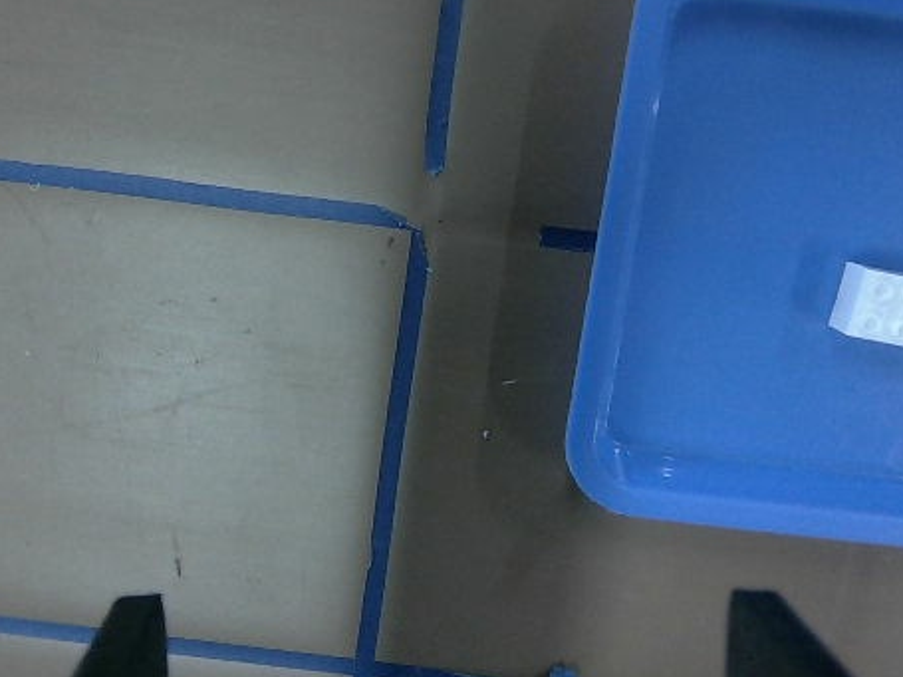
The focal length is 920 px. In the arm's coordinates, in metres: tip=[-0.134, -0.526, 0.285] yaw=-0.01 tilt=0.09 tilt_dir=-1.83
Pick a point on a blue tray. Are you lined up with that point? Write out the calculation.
Blue tray: pixel (814, 118)
Going straight down, the gripper lands at: (419, 277)
Error right in the picture ≈ 0.183 m
Error up in the picture ≈ 0.076 m
Picture right, in the arm's axes = (cos(yaw), sin(yaw)) = (cos(-0.01), sin(-0.01)) = (1.000, -0.010)
Picture up, in the arm's axes = (-sin(yaw), cos(yaw)) = (0.010, 1.000)
Move = error right × picture right + error up × picture up = 0.183 × (1.000, -0.010) + 0.076 × (0.010, 1.000) = (0.184, 0.074) m
Target = tip + move = (-0.134, -0.526) + (0.184, 0.074) = (0.050, -0.452) m
Distance to move = √(0.184² + 0.074²) = 0.198 m
Lined up (within 0.02 m)? 0.198 ≥ 0.02, so no
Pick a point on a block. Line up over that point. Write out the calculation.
Block: pixel (880, 306)
Going straight down, the gripper lands at: (419, 277)
Error right in the picture ≈ 0.212 m
Error up in the picture ≈ -0.010 m
Picture right, in the arm's axes = (cos(yaw), sin(yaw)) = (cos(-0.01), sin(-0.01)) = (1.000, -0.010)
Picture up, in the arm's axes = (-sin(yaw), cos(yaw)) = (0.010, 1.000)
Move = error right × picture right + error up × picture up = 0.212 × (1.000, -0.010) + (-0.010) × (0.010, 1.000) = (0.212, -0.012) m
Target = tip + move = (-0.134, -0.526) + (0.212, -0.012) = (0.078, -0.538) m
Distance to move = √(0.212² + (-0.012)²) = 0.212 m
Lined up before the move (within 0.02 m)? 0.212 ≥ 0.02, so no
